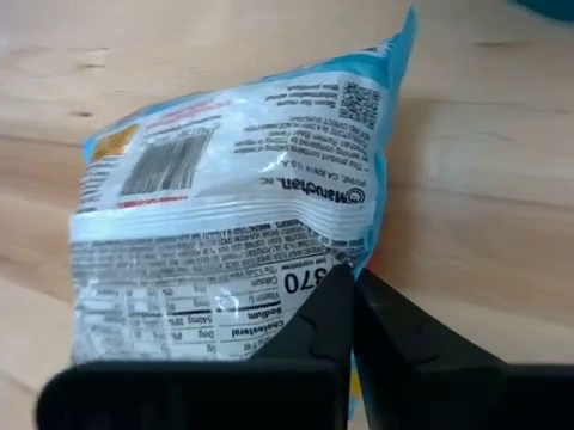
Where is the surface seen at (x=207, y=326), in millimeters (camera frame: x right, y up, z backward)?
(-22, -31, -108)

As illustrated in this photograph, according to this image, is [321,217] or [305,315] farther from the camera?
[321,217]

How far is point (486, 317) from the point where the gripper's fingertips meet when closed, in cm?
4.6

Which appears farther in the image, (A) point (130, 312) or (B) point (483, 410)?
(A) point (130, 312)

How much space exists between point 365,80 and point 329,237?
4.5 centimetres

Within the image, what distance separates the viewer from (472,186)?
124mm

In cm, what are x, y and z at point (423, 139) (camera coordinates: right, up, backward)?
(4.8, 2.7, -13.3)

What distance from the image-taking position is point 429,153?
131 mm

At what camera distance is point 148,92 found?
195 millimetres

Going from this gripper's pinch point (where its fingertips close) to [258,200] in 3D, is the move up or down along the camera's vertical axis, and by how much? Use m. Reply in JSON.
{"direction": "up", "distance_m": 0.023}

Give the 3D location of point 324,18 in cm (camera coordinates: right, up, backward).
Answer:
(1.6, 8.0, -15.8)

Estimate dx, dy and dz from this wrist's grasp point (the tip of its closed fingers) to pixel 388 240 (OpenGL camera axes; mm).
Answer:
(16, 10, -25)

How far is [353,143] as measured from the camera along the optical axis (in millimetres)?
106

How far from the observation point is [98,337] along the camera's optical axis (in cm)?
12.3

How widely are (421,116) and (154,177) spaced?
9.1 cm

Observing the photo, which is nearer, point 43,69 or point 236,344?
point 236,344

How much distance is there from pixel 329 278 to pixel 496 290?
60mm

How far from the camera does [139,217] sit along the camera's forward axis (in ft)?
0.39

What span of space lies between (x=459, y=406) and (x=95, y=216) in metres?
0.12

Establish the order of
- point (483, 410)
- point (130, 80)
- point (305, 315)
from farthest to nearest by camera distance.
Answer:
point (130, 80), point (305, 315), point (483, 410)

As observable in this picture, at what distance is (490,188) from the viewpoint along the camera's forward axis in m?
0.12

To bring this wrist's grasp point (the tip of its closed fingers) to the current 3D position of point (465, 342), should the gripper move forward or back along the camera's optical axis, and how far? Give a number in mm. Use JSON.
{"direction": "back", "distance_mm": 46}

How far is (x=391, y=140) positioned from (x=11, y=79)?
0.777 ft

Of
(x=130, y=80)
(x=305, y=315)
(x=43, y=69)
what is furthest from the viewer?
(x=43, y=69)

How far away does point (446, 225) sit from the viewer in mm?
125

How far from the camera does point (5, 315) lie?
215mm

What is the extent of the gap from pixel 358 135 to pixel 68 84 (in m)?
0.19
